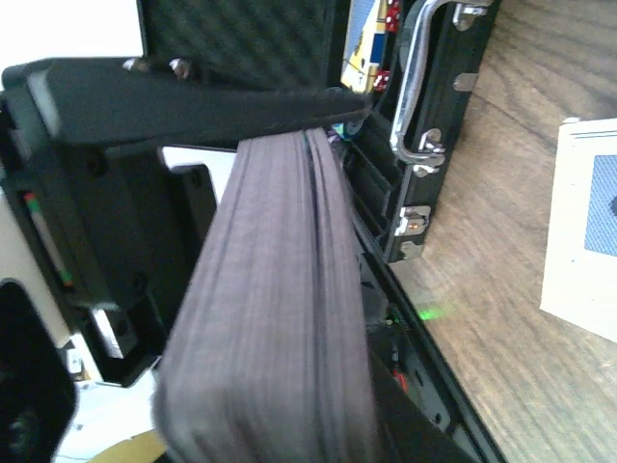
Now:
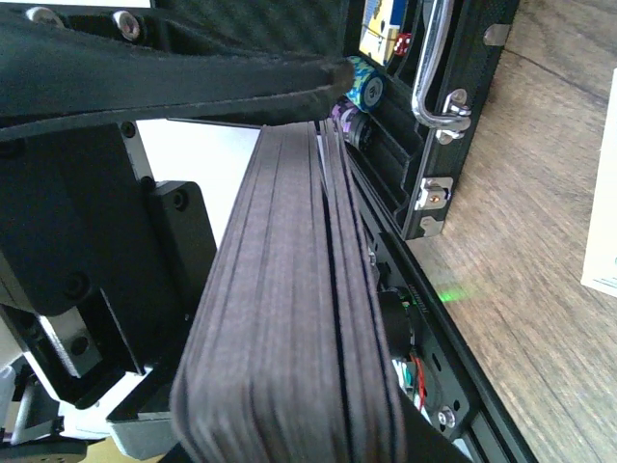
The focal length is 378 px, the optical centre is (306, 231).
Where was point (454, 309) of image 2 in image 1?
[434, 327]
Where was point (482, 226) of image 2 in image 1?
[457, 251]
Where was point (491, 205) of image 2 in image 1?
[464, 233]
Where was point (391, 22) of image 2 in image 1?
[371, 60]
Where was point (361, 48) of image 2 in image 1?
[342, 80]
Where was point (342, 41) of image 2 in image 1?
[325, 73]
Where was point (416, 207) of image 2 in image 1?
[397, 233]
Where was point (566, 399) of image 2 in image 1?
[534, 411]
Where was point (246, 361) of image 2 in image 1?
moved
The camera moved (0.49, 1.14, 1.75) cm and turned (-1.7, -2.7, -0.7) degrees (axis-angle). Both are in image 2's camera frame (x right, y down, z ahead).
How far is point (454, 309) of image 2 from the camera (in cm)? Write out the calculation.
Same point in image 1: (434, 327)
Lens distortion: small
Corrected for the turn = (434, 327) rotated by (1.7, 2.7, 0.7) degrees = (452, 318)
Disparity in y = 318 − 309 = 9 px, too small to triangulate
Estimated depth ≈ 29.3 cm
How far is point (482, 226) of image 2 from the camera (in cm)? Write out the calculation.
Same point in image 1: (457, 251)
Lens distortion: small
Corrected for the turn = (457, 251) rotated by (1.7, 2.7, 0.7) degrees = (478, 242)
Disparity in y = 242 − 226 = 16 px
Pixels from centre = 242 − 231 = 11 px
Depth = (focal length × move down − pixels from centre × move ahead) / disparity = (378 × 1.14 − 11 × 1.75) / 16 = (430.92 − 19.25) / 16 = 411.67 / 16 = 25.7 cm
